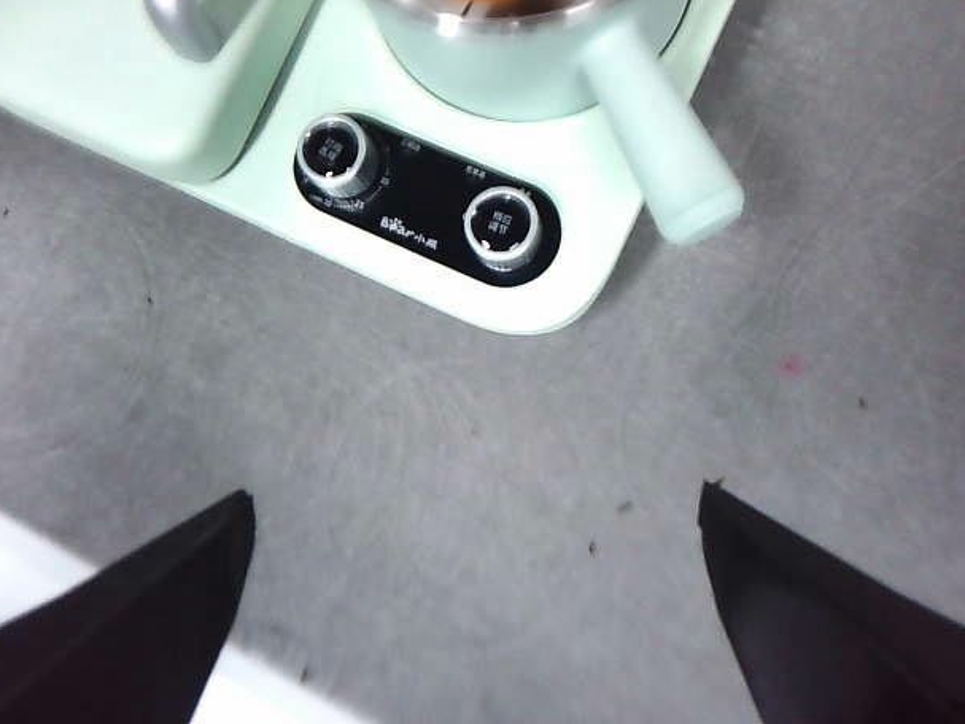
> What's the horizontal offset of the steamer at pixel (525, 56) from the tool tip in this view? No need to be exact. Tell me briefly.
Just about 2 cm right.
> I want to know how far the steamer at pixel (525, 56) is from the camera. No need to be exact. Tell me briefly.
Close to 27 cm.
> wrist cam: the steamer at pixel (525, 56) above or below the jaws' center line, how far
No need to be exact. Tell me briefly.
Should be 7 cm up.
